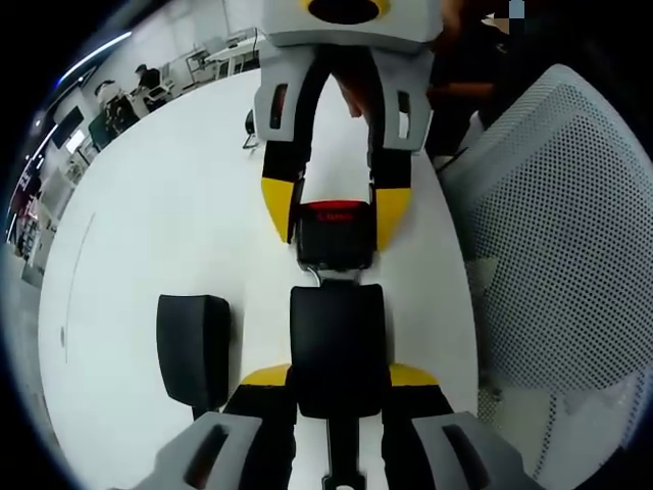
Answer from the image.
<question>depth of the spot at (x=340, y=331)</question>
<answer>The depth is 10.0 centimeters.</answer>
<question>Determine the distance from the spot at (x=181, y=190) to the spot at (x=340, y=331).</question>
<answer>Somewhere around 22.6 centimeters.</answer>
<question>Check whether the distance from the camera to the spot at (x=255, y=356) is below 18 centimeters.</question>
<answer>yep</answer>
